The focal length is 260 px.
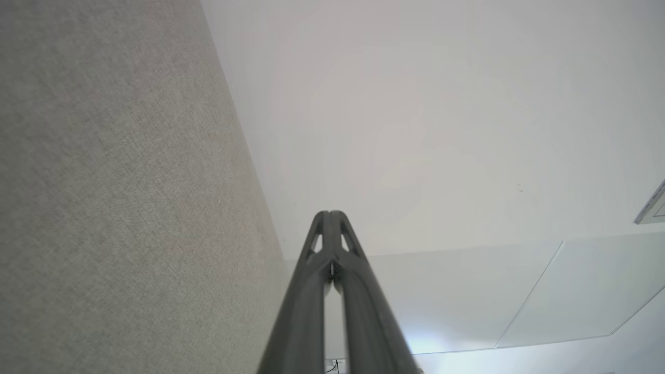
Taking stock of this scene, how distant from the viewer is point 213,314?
0.25 m

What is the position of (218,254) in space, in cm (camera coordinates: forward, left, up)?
(26.7, 12.0, -8.2)

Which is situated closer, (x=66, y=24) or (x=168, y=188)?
(x=66, y=24)

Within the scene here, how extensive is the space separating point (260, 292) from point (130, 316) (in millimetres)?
234

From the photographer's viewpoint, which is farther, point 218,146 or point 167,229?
point 218,146

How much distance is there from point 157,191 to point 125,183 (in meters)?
0.03

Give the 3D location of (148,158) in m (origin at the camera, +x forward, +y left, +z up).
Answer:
(0.184, 0.134, 0.013)

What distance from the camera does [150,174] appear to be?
18.4 centimetres

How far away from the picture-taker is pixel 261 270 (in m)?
0.39

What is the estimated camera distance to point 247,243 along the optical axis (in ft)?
1.14

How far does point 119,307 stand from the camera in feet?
0.50

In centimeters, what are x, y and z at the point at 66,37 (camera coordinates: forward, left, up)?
(13.2, 14.7, 7.7)

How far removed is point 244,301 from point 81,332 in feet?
0.68

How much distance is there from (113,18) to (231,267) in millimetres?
249

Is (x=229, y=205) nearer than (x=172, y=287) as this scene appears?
No

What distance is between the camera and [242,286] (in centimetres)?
31.8

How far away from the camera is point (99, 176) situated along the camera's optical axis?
0.14m

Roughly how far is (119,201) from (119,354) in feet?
0.31

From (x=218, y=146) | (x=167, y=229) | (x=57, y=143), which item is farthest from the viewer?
(x=218, y=146)

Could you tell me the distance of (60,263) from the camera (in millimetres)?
121

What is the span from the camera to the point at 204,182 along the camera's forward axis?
0.26m

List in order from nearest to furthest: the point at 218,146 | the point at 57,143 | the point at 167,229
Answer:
the point at 57,143, the point at 167,229, the point at 218,146
